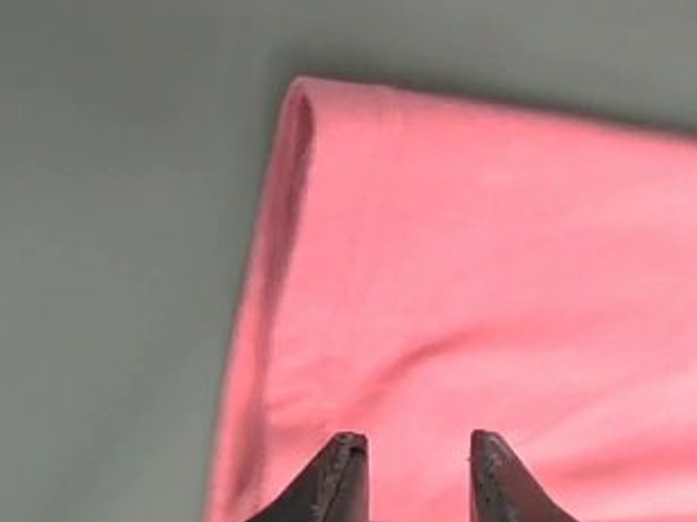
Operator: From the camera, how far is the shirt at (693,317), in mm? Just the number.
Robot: 255
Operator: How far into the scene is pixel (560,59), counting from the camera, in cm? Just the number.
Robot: 22.3
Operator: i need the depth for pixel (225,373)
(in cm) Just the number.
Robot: 22.1
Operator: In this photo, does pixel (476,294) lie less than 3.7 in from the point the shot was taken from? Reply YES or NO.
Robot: NO
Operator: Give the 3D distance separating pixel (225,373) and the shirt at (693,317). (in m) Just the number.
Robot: 0.138
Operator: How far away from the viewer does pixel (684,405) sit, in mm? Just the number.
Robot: 264
